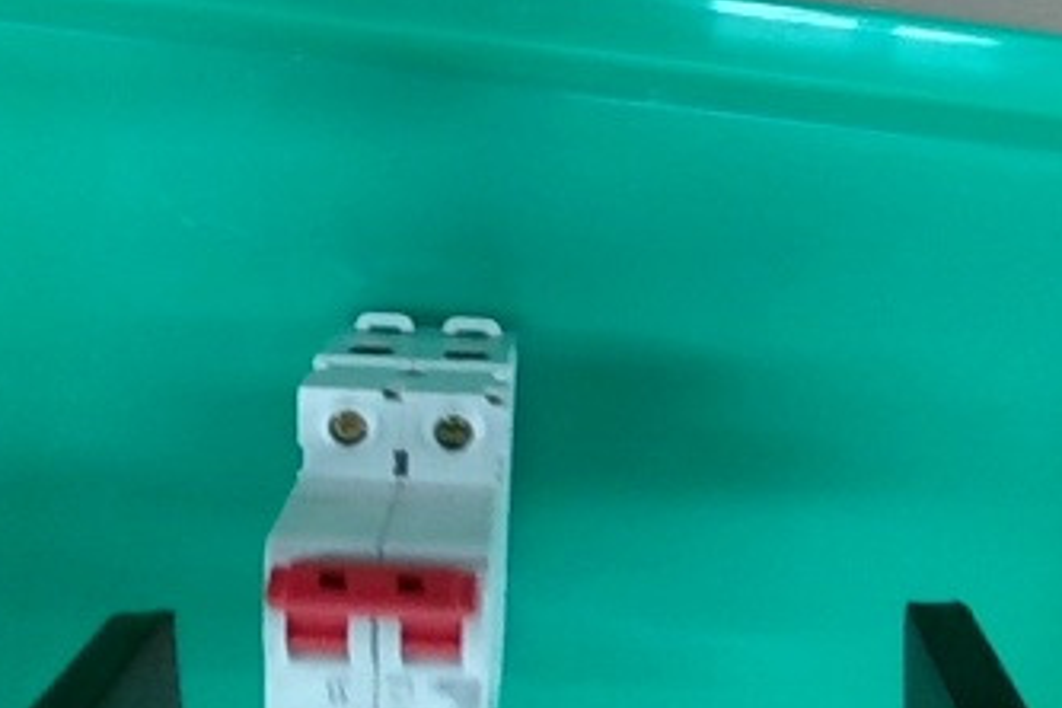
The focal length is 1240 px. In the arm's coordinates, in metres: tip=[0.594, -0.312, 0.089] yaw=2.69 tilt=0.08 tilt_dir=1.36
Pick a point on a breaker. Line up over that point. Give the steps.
Breaker: at (393, 597)
Spot straight below the gripper: (557, 391)
Error right in the picture ~ -0.023 m
Error up in the picture ~ -0.006 m
Picture right, in the arm's axes = (cos(yaw), sin(yaw)) = (cos(2.69), sin(2.69)) = (-0.900, 0.436)
Picture up, in the arm's axes = (-sin(yaw), cos(yaw)) = (-0.436, -0.900)
Move = error right * picture right + error up * picture up = -0.023 * (-0.900, 0.436) + (-0.006) * (-0.436, -0.900) = (0.023, -0.005) m
New position = tip + move = (0.594, -0.312) + (0.023, -0.005) = (0.617, -0.317) m
Length of the move = sqrt(0.023**2 + (-0.005)**2) = 0.024 m
Lined up before the move (within 0.02 m)? 0.024 >= 0.02, so no
